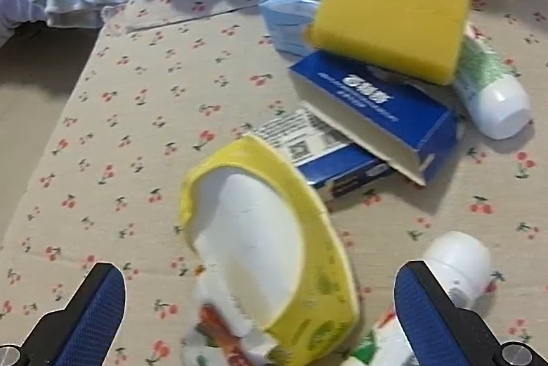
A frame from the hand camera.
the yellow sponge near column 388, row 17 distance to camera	23.1 cm
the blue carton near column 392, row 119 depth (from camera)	23.0 cm
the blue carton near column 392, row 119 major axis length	10.4 cm
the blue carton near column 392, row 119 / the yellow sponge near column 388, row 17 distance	5.9 cm
